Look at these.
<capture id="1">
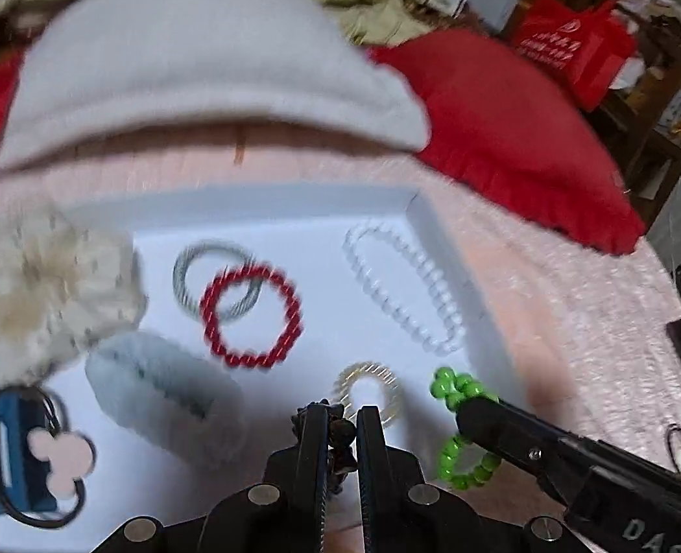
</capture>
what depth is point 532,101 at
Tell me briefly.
Maybe 40.2cm.
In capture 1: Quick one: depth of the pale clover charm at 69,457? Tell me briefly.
It's roughly 15.1cm from the lens.
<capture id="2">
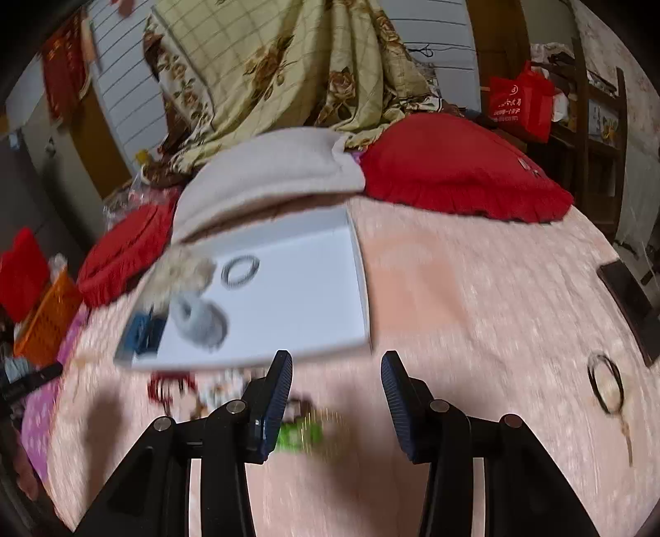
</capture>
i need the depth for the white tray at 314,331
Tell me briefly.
I'd say 24.9cm.
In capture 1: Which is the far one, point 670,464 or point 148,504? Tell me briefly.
Farther: point 670,464
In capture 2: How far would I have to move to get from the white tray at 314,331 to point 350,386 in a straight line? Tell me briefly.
The distance is about 7.0cm.
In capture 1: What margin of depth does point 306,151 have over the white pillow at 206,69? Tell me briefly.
The gap is 8.2cm.
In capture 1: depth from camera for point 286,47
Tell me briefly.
Somewhere near 29.3cm.
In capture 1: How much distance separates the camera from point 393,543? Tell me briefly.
6.5cm, roughly.
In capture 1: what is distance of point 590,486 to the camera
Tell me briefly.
Roughly 8.4cm from the viewpoint.
